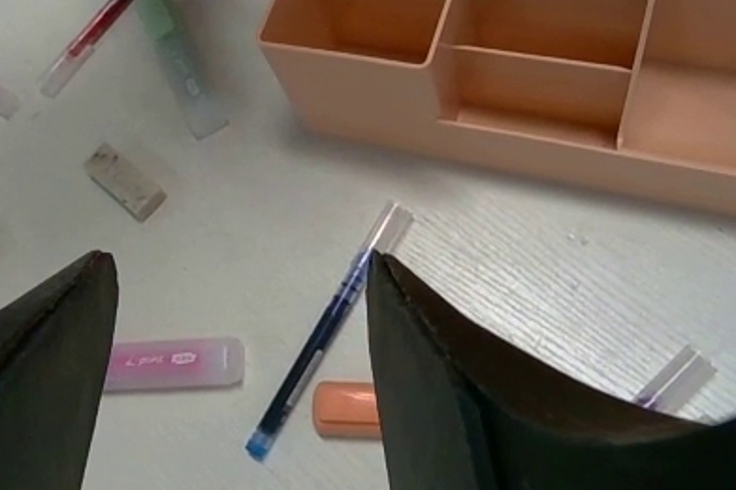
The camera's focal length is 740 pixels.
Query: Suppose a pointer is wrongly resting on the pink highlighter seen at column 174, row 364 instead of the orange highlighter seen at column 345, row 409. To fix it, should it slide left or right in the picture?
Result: Right
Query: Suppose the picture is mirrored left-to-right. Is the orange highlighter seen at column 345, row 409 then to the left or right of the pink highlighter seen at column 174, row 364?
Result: Left
